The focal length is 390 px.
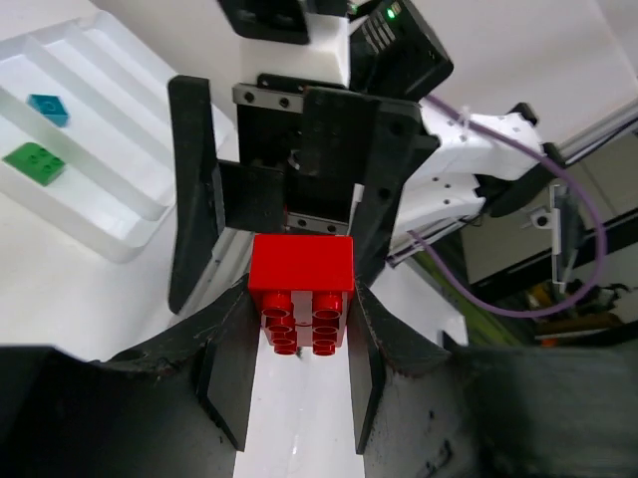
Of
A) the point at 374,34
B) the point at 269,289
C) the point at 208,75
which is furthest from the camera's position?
the point at 208,75

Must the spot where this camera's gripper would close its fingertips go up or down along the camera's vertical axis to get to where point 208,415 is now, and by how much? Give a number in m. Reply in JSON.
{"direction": "down", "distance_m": 0.018}

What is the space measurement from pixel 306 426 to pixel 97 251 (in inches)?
13.80

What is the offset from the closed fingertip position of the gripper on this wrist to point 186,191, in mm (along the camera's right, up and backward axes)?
(-66, 44, -63)

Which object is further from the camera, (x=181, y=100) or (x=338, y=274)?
(x=181, y=100)

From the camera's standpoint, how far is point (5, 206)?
1.322ft

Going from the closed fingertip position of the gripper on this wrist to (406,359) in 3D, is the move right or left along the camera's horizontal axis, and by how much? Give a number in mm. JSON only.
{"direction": "right", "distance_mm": 22}

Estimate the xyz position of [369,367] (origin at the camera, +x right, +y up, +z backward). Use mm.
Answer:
(10, -24, -76)

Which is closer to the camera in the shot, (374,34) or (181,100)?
(181,100)

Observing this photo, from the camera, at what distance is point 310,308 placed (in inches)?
5.00

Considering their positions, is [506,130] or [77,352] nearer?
[77,352]

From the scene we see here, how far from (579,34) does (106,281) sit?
29.37 inches

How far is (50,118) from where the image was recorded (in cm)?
46.2

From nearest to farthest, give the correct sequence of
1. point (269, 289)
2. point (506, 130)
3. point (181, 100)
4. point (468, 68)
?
point (269, 289) < point (181, 100) < point (506, 130) < point (468, 68)

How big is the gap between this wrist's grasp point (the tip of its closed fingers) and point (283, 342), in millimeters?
23

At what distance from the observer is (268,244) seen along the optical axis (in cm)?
12.4

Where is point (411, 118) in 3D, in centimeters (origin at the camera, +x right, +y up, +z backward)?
(4.5, 6.1, -19.2)

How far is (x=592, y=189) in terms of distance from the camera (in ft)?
10.89

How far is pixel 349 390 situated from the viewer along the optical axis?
2.050 ft

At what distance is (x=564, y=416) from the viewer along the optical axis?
30 mm

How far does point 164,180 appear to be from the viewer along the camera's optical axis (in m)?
0.56

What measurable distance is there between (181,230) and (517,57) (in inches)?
25.14

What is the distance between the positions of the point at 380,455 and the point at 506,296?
13.318ft

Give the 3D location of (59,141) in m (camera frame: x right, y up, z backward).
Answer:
(-0.304, 0.118, -0.454)

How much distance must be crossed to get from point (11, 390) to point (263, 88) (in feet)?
0.69

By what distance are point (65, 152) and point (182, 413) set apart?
0.51m

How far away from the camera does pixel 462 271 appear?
376.9 centimetres
